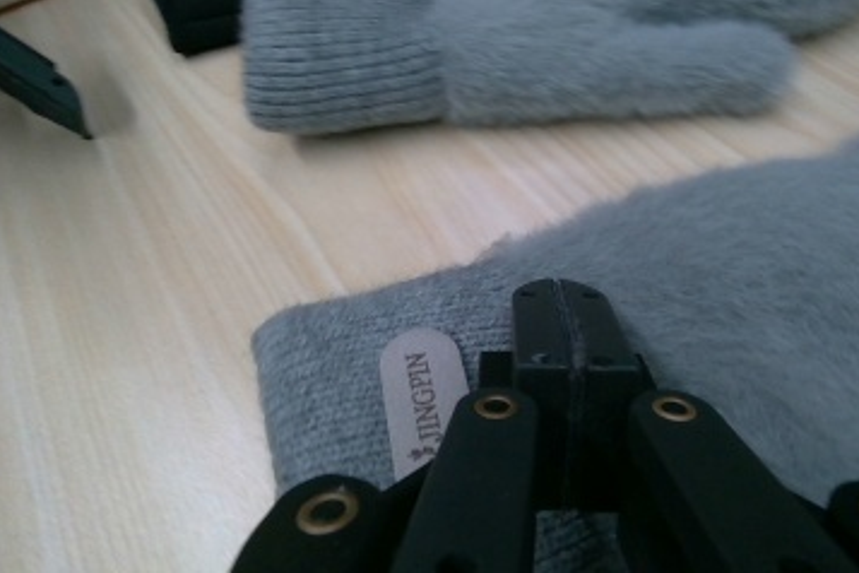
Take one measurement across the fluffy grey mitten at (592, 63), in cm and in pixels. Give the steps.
True span ~ 16.8 cm
Opposite edges: (246, 63), (790, 63)
Span in pixels = 790 - 246 = 544 px
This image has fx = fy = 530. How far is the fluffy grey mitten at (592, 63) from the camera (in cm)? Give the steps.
Distance = focal length * true span / span in pixels = 530 * 16.8 / 544 = 16.4 cm
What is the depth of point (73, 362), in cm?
14.8
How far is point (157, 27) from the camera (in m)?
0.227
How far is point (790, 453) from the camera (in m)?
0.091
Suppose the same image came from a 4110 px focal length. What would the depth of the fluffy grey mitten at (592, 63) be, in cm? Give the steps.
Distance = focal length * true span / span in pixels = 4110 * 16.8 / 544 = 126.9 cm
